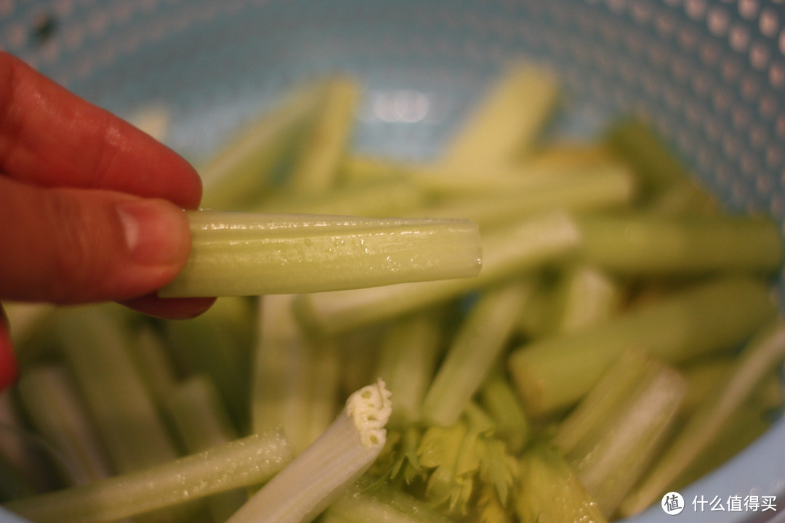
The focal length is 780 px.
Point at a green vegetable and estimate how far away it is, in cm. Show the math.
Pixel: (319, 253)
Opposite edges: (158, 291), (479, 246)
Size in pixels = √((479 - 158)² + (291 - 246)²) = 324 px
Actual size ≈ 5.7 cm
Depth = focal length × actual size / size in pixels = 780 × 5.7 / 324 = 13.7 cm
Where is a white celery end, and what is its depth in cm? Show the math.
Pixel: (371, 412)
Opposite edges: (370, 447), (379, 378)
Size in pixels = √((379 - 370)² + (447 - 378)²) = 70 px
Actual size ≈ 1.2 cm
Depth = focal length × actual size / size in pixels = 780 × 1.2 / 70 = 13.4 cm
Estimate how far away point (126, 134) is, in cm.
15.0
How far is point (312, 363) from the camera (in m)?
0.172
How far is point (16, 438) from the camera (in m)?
0.169
